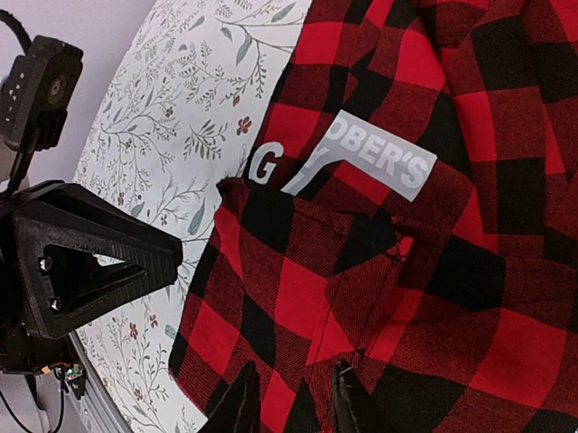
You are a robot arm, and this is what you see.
- Is the cloth at (452, 317) closer to the left or right edge of the photo?
- right
- To fix the centring error on the small tag at (392, 160), should the camera be rotated left or right?
- right
- If you ran np.fliplr on the photo, which side would the cloth at (452, 317) appear on, left or right?
- left
